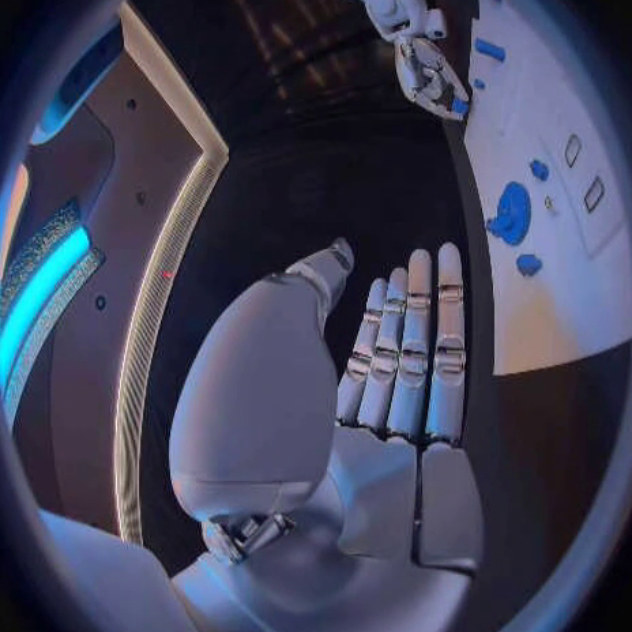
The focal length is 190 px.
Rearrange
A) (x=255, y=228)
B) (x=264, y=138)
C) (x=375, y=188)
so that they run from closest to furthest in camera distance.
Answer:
(x=375, y=188) < (x=255, y=228) < (x=264, y=138)

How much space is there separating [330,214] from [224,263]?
67.2 centimetres

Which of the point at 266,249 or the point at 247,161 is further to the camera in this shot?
the point at 247,161

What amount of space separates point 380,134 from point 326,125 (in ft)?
1.368

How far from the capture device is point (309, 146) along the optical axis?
100.0 centimetres

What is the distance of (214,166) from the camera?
1484mm

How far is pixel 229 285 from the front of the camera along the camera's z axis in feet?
3.122

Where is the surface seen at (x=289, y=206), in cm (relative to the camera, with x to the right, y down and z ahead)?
(-14.5, -47.5, 91.8)

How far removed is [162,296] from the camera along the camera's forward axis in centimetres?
117.0

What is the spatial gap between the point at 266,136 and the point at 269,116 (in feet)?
0.495

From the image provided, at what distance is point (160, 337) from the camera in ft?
3.781

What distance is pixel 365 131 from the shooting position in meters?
0.863

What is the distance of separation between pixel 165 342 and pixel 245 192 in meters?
1.064

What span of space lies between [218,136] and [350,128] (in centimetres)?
139.8

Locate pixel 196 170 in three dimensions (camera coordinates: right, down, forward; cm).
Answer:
(-118.0, -114.4, 136.8)

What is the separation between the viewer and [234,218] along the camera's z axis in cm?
109.1

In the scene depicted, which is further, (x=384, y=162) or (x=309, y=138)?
(x=309, y=138)

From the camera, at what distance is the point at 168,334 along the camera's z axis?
1.103 metres

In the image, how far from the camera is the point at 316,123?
3.460 ft

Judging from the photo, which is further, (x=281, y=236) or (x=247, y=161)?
(x=247, y=161)

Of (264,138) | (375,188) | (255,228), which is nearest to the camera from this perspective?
(375,188)

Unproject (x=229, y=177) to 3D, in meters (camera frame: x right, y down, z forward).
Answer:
(-0.748, -0.953, 1.309)

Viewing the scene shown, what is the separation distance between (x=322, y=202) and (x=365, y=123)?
594 mm
